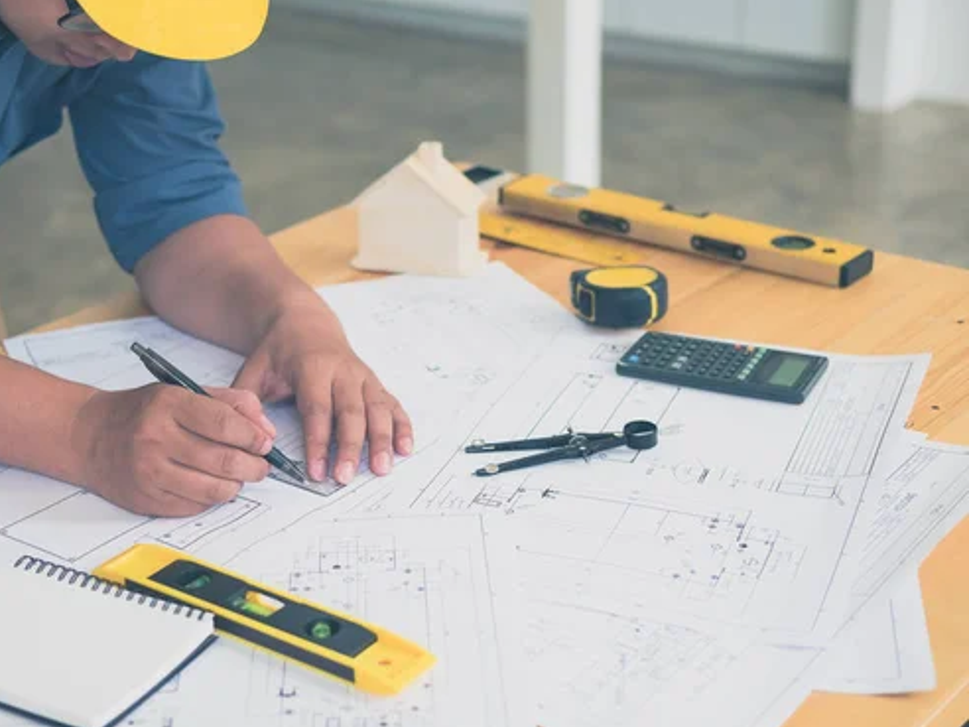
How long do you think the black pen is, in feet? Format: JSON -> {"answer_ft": 0.5}
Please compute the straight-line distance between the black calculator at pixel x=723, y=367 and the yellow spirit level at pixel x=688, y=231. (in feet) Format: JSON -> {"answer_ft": 0.8}
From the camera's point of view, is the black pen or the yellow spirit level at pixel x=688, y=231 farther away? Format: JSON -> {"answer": "yellow spirit level"}
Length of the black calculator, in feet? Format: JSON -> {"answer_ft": 0.5}
